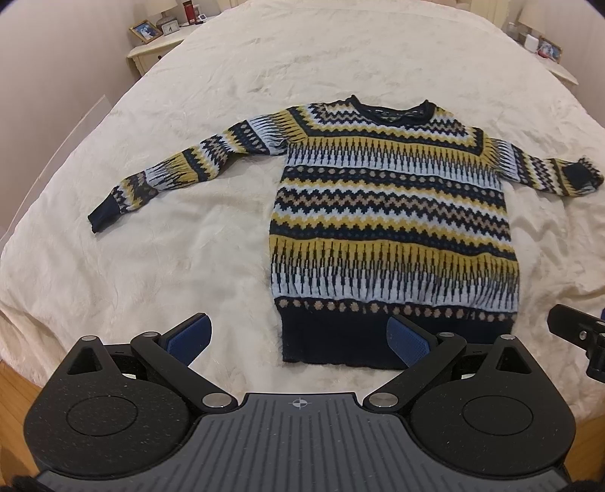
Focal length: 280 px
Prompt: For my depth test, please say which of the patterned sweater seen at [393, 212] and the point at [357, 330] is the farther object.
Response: The patterned sweater seen at [393, 212].

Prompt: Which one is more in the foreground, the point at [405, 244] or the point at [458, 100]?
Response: The point at [405, 244].

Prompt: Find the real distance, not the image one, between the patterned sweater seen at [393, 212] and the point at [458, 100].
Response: 450 millimetres.

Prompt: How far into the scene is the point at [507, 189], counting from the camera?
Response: 393 millimetres.

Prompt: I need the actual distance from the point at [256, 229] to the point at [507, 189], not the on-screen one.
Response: 437 millimetres.

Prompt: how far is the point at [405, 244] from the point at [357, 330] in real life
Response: 132 millimetres.

